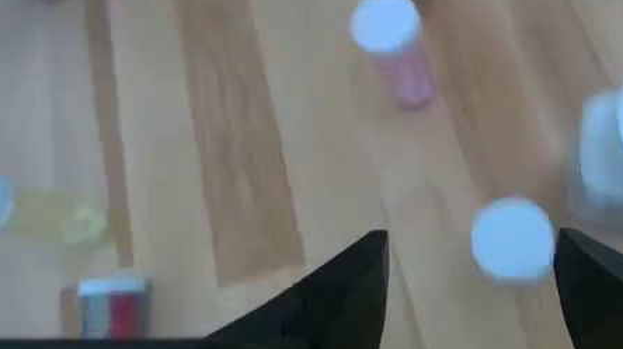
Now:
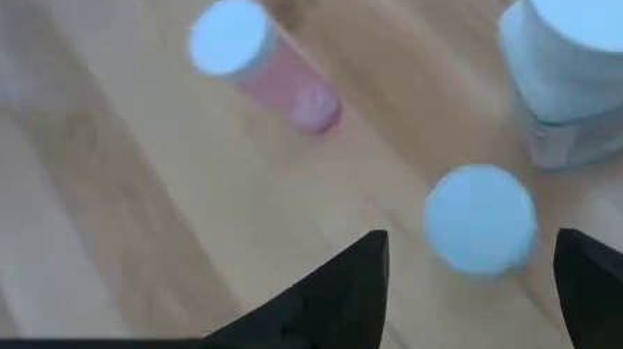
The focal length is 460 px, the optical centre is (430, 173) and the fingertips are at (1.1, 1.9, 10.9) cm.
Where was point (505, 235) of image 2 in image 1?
[528, 262]
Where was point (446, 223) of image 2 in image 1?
[490, 235]
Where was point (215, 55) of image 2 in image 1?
[369, 34]
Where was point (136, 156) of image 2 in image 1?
[258, 65]
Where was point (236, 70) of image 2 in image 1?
[379, 51]
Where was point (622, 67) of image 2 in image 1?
out of view
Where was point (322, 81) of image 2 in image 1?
[430, 72]
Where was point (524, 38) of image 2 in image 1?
[599, 132]
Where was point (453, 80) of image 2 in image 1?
[531, 115]
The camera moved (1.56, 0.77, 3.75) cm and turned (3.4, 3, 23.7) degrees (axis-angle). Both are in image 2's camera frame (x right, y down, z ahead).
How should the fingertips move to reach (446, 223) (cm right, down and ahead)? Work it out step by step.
Match in image 1: (490, 235)
Lens distortion: small
Corrected for the turn = (490, 235) rotated by (-3.4, -3, -23.7) degrees = (492, 237)
Shift in x = 492 - 446 = 46 px
Pixels from centre = 492 - 430 = 62 px
Depth = (focal length * move right - pixels from centre * move ahead) / shift = (460 * 1.56 - 62 * 3.75) / 46 = (717.6 - 232.5) / 46 = 485.1 / 46 = 10.5 cm
Right of the camera = (x - centre x) * depth / focal length = (446 - 430) * 10.5 / 460 = 0.4 cm
Down from the camera = (y - centre y) * depth / focal length = (223 - 173) * 10.5 / 460 = 1.1 cm
Offset = (right, down, depth) - fingertips = (0.4, 1.1, 10.5) - (1.1, 1.9, 10.9) = (-0.7, -0.8, -0.4) cm
Between the fingers? yes
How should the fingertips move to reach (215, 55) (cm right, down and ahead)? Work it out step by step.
Match in image 1: (369, 34)
Lens distortion: small
Corrected for the turn = (369, 34) rotated by (-3.4, -3, -23.7) degrees = (301, 102)
Shift in x = 301 - 215 = 86 px
Pixels from centre = 301 - 430 = -129 px
Depth = (focal length * move right - pixels from centre * move ahead) / shift = (460 * 1.56 - (-129) * 3.75) / 86 = (717.6 - (-483.75)) / 86 = 1201.35 / 86 = 14.0 cm
Right of the camera = (x - centre x) * depth / focal length = (215 - 430) * 14.0 / 460 = -6.5 cm
Down from the camera = (y - centre y) * depth / focal length = (55 - 173) * 14.0 / 460 = -3.6 cm
Offset = (right, down, depth) - fingertips = (-6.5, -3.6, 14.0) - (1.1, 1.9, 10.9) = (-7.6, -5.5, 3.1) cm
Between the fingers? no
